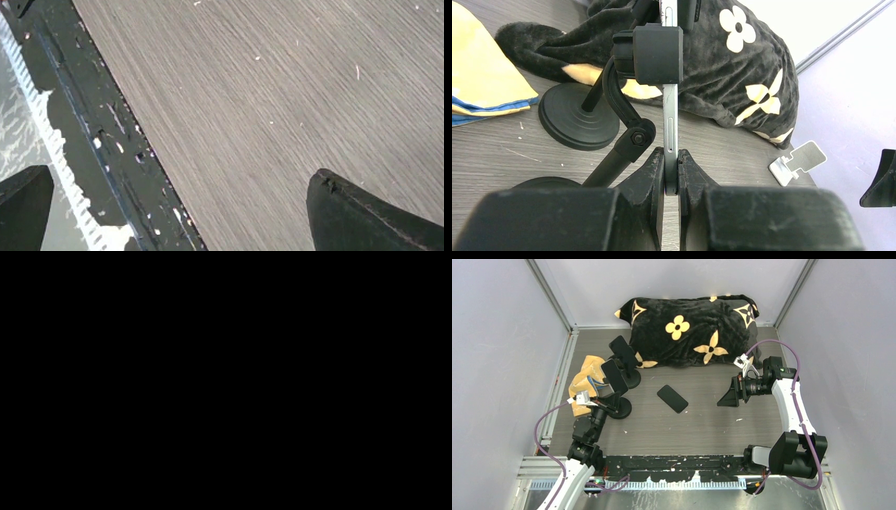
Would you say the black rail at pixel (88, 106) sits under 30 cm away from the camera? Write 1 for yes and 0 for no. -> 0
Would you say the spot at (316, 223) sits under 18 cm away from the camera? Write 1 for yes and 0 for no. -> 1
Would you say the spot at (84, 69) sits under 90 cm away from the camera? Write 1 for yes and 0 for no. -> 1
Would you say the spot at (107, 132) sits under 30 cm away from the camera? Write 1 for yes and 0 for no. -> 0
